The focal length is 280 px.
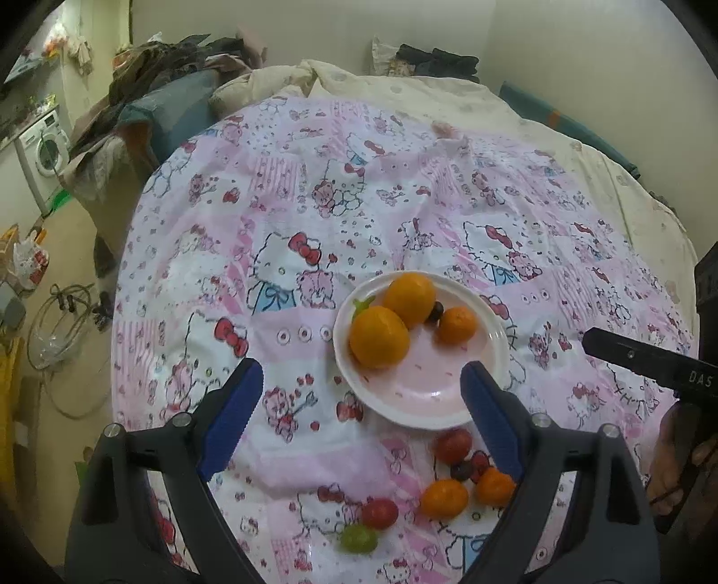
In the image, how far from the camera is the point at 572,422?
0.233 metres

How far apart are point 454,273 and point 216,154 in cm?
42.4

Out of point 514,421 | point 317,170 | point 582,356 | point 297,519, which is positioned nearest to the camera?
point 514,421

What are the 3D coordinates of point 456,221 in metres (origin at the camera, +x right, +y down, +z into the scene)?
(0.165, -0.116, 0.450)

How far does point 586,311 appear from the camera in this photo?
33.6 cm

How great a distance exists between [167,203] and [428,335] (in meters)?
0.403

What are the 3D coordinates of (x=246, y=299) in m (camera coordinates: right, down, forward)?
(-0.131, 0.012, 0.297)

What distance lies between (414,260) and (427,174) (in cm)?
21.1

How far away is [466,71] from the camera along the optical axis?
1088 millimetres

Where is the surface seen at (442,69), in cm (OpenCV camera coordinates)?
(43.9, -117.4, 109.1)

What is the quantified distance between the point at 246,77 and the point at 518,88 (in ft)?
4.417

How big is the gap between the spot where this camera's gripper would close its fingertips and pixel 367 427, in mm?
145

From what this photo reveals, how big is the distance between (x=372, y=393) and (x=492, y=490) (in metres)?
0.155

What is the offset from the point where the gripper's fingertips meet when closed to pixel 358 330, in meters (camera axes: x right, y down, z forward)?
(-0.002, 0.005, 0.131)

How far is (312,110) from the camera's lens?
581 mm

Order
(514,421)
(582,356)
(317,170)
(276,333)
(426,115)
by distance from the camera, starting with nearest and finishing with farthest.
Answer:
(514,421) → (276,333) → (582,356) → (317,170) → (426,115)

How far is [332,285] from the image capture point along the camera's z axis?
1.074 ft

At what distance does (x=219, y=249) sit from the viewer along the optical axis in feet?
1.067

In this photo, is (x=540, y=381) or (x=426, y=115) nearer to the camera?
(x=540, y=381)

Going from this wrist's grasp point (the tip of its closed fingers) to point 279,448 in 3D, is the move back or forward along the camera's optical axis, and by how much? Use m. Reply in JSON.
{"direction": "forward", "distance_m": 0.078}

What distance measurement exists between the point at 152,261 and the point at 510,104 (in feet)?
5.322

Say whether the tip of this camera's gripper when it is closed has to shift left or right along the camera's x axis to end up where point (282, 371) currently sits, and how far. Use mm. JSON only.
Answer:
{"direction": "left", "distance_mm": 76}

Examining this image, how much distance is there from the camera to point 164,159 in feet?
1.048

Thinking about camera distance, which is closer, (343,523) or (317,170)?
(343,523)

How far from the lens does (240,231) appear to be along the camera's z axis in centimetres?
35.9

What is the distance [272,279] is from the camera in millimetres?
318

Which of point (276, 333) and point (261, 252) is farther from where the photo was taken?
point (261, 252)
